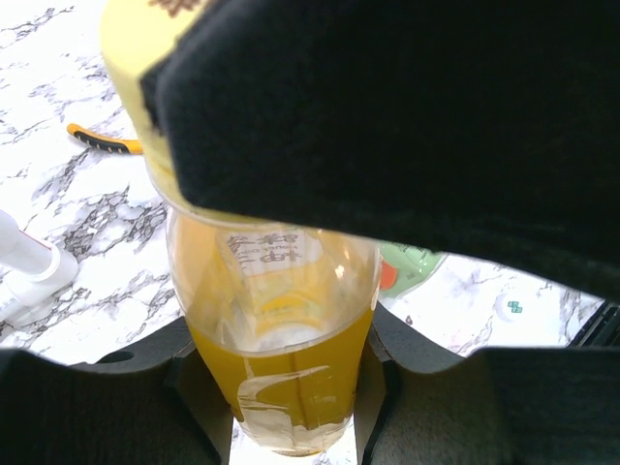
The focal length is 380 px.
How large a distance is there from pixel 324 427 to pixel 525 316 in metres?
0.386

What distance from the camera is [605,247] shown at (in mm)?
32

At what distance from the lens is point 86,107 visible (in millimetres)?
385

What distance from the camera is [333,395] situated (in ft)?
0.328

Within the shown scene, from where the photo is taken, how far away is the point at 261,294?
0.074m

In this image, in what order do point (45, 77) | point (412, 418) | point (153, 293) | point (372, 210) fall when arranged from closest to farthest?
point (372, 210)
point (412, 418)
point (153, 293)
point (45, 77)

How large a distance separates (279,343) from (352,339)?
0.75 inches

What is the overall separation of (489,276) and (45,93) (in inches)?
19.99

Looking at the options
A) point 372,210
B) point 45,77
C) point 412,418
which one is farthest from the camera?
point 45,77

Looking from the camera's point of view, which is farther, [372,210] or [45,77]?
[45,77]

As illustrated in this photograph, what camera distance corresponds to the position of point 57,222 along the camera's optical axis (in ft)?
1.147

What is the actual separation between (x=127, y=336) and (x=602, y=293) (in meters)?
0.368

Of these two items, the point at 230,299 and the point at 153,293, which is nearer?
the point at 230,299

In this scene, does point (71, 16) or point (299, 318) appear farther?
point (71, 16)

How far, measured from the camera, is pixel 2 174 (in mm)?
351

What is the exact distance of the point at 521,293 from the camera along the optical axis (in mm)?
426

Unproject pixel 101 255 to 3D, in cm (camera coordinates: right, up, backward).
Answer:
(-19.7, -1.7, -35.0)

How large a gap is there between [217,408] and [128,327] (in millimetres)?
281

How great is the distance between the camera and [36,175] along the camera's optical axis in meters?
0.357

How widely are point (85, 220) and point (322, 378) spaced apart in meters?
0.345

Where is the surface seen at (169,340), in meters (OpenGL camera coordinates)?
(-0.033, -0.024, -0.087)

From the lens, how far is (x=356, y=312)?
8.6 cm

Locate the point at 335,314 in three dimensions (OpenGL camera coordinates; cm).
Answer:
(0.5, -1.7, -8.2)
